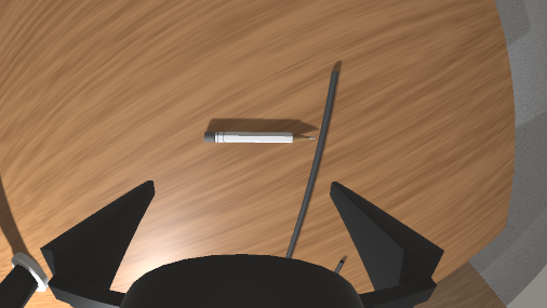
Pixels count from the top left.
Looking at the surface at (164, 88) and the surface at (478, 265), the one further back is the surface at (478, 265).
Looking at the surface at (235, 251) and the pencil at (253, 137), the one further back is the surface at (235, 251).
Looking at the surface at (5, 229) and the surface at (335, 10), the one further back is the surface at (5, 229).
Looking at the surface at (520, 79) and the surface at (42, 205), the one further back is the surface at (520, 79).
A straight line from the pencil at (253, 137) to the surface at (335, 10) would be 137 mm long.
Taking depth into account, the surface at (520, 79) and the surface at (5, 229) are 2179 mm apart.
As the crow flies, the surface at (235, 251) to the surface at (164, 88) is 193 mm.
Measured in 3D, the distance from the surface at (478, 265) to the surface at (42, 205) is 2582 mm.
